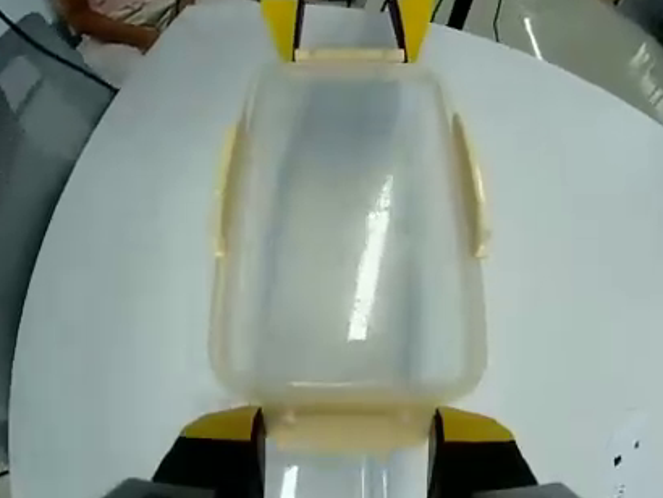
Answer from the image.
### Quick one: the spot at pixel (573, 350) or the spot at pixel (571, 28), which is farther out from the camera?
That would be the spot at pixel (571, 28).

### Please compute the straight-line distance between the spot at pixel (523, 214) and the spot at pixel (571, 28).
The distance is about 292.8 centimeters.

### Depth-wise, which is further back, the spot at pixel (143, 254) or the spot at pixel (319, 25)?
the spot at pixel (319, 25)

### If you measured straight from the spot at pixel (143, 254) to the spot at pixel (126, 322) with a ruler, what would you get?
Looks like 5.7 centimeters.

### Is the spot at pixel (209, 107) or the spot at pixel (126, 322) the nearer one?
It's the spot at pixel (126, 322).

